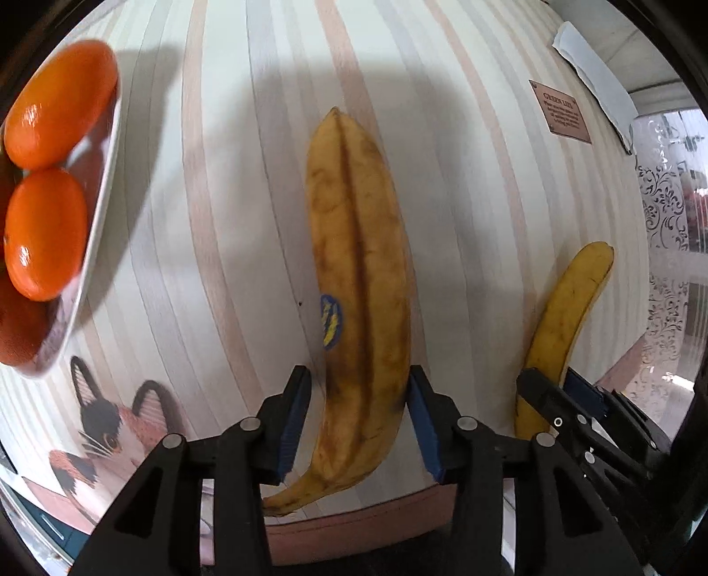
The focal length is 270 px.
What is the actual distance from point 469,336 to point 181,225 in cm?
13.5

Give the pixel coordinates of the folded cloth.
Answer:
(593, 75)

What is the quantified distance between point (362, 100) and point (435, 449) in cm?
13.4

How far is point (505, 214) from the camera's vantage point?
115 mm

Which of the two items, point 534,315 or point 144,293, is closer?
point 144,293

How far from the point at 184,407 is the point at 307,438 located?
2.33 inches

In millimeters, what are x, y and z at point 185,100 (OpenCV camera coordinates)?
(-78, -92, 80)

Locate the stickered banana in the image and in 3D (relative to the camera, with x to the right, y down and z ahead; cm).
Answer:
(359,284), at (0.1, -0.5, 9.0)

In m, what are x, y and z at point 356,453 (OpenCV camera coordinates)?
(0.000, 0.058, 0.093)

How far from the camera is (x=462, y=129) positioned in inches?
4.16

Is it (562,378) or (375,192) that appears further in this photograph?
(562,378)

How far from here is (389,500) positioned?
0.126 m

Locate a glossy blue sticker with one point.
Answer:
(331, 321)

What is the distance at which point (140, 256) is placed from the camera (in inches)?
3.46

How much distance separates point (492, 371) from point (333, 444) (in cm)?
8.7

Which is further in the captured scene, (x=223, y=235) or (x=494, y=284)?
(x=494, y=284)

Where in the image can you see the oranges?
[44,231]

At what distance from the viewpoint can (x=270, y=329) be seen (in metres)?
0.103

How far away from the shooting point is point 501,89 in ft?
0.349

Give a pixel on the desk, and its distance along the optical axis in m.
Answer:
[221,222], 0.093 m

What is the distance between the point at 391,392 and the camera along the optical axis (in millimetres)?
97

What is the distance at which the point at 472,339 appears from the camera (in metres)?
0.120
